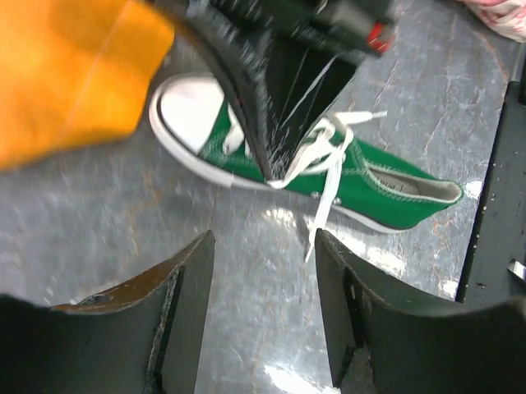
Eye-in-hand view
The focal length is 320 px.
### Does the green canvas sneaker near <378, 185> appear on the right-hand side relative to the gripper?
Yes.

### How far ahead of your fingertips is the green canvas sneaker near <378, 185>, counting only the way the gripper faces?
9 cm.

